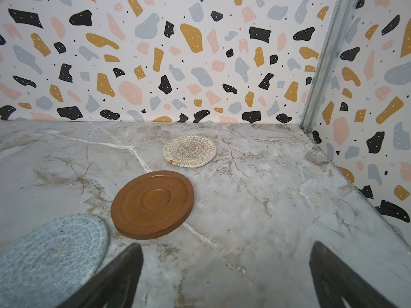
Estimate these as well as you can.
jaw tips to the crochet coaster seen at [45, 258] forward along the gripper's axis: 55 millimeters
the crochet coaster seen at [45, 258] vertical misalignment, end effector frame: down 86 millimeters
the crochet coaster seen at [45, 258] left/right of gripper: left
